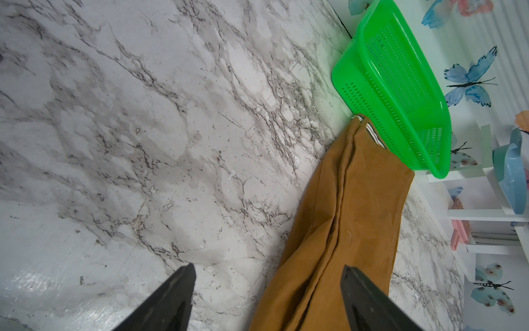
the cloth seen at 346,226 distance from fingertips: 241 millimetres
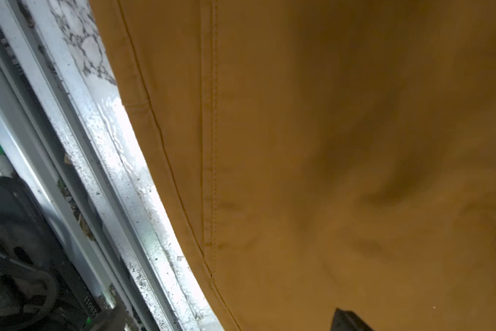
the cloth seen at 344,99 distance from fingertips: 108 millimetres
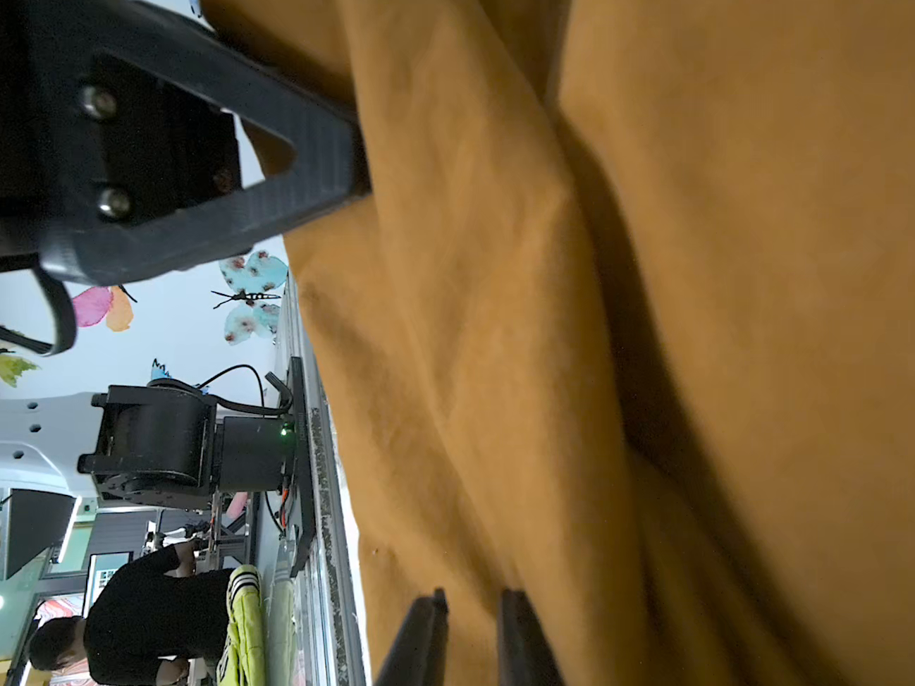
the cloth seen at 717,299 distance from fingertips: 73 millimetres
